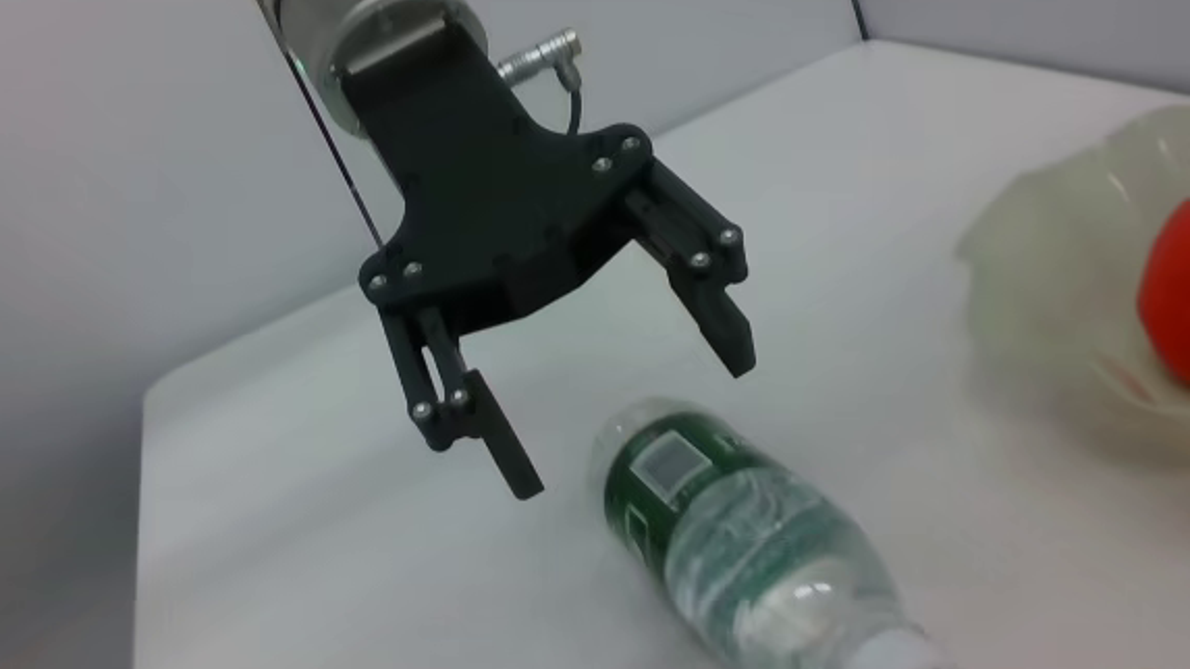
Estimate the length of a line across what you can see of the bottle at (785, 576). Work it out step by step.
True size ≈ 5.9 cm
Edges: (712, 650), (846, 517)
Size in the image = √((846 − 712)² + (650 − 517)²) = 189 px
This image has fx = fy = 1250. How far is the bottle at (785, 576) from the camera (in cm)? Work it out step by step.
Depth = focal length × true size ÷ size in the image = 1250 × 5.9 ÷ 189 = 39.0 cm
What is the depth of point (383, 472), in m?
0.64
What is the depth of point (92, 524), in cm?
91.7
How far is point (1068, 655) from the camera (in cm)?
37.1
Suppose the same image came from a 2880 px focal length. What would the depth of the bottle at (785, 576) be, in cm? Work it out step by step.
Depth = focal length × true size ÷ size in the image = 2880 × 5.9 ÷ 189 = 89.9 cm
